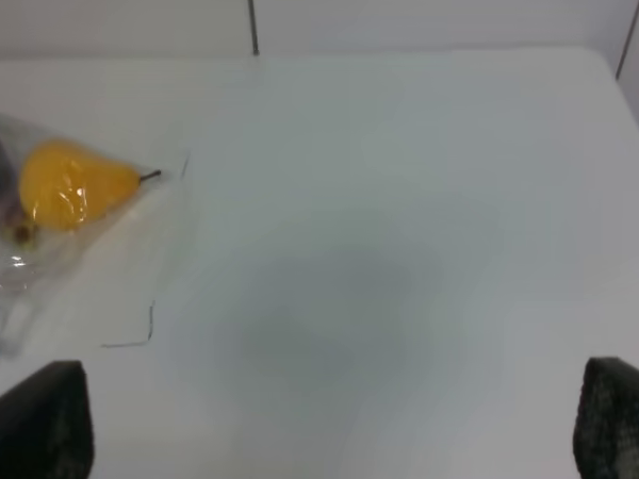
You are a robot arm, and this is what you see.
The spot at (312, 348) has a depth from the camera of 44 cm.
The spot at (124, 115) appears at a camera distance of 64 cm.
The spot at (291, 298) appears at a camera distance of 47 cm.
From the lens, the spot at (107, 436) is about 41 cm away.
